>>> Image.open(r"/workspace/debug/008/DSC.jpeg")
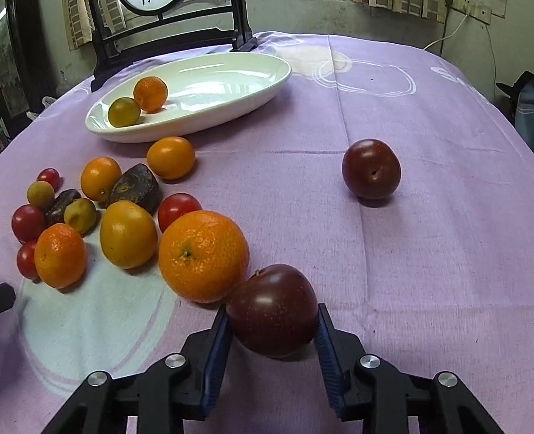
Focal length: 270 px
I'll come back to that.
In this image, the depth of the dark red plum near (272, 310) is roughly 9.4 centimeters.
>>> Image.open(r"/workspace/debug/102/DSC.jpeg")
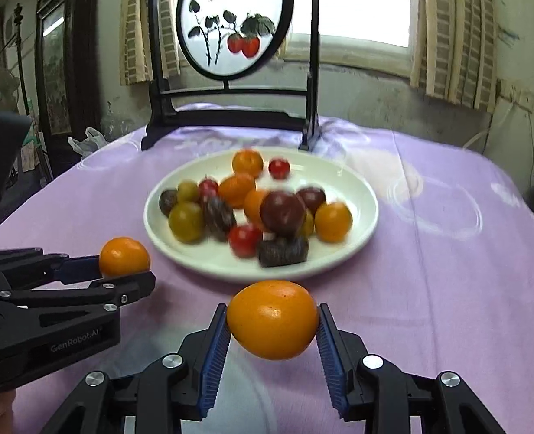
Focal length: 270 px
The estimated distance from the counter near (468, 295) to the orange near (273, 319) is 21.7 centimeters.
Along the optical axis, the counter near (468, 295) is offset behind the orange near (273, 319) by 9.6 centimeters.
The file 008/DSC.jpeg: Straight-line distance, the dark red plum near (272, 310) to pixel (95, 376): 6.8 centimeters.
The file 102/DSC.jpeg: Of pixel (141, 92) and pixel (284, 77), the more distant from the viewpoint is pixel (141, 92).
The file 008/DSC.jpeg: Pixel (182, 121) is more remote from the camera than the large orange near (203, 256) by 9.1 centimeters.
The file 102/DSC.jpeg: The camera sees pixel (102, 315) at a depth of 9.3 centimeters.
